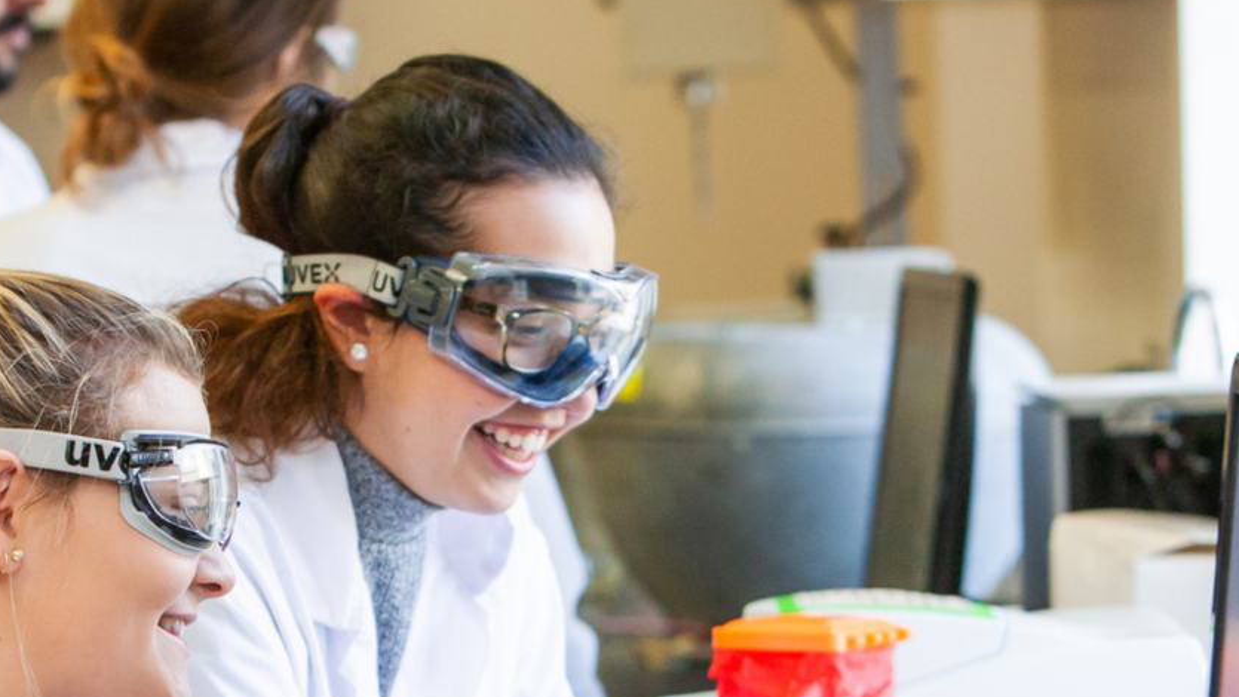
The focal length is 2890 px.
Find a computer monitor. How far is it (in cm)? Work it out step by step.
Location: (925, 438)
Edge pixels: (914, 586), (940, 273)
Size in pixels = sqrt((940 - 914)^2 + (586 - 273)^2) = 314 px
Real size: about 28.3 cm
Distance from the camera = focal length * real size / size in pixels = 2890 * 28.3 / 314 = 260.5 cm
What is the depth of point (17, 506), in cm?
161.9
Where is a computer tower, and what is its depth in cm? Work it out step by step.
Location: (1116, 456)
Edge pixels: (1026, 512), (1227, 387)
Size in pixels = sqrt((1227 - 1026)^2 + (512 - 387)^2) = 237 px
Real size: about 22.5 cm
Distance from the camera = focal length * real size / size in pixels = 2890 * 22.5 / 237 = 274.4 cm
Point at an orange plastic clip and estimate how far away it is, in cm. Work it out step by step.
Location: (806, 632)
Edge pixels: (711, 635), (911, 635)
Size in pixels = 911 - 711 = 200 px
Real size: about 13.3 cm
Distance from the camera = focal length * real size / size in pixels = 2890 * 13.3 / 200 = 192.2 cm
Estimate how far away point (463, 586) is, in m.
2.073
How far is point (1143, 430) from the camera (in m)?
2.708
